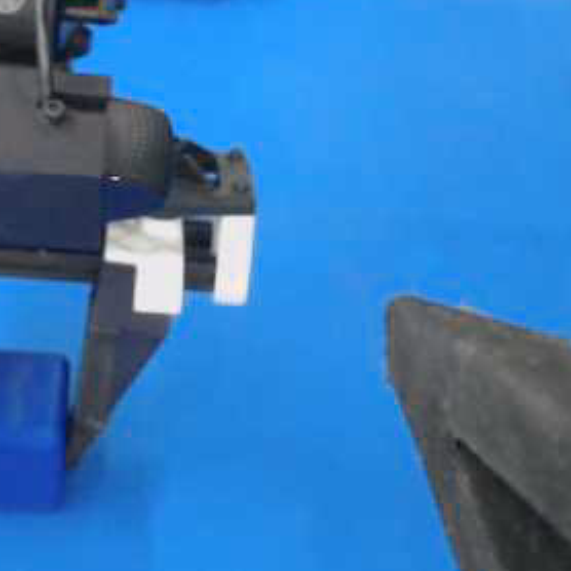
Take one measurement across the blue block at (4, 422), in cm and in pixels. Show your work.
Physical size ≈ 5.3 cm
Endpoints: (2, 510), (7, 352)
Apparent size = sqrt((7 - 2)^2 + (510 - 352)^2) = 158 px
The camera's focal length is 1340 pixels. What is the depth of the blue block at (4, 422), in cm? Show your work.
Distance = focal length * physical size / apparent size = 1340 * 5.3 / 158 = 44.9 cm
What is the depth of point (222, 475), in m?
0.480
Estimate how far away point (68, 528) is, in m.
0.458
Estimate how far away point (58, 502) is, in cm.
45.0
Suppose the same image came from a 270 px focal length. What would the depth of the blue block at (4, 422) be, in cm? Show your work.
Distance = focal length * physical size / apparent size = 270 * 5.3 / 158 = 9.1 cm
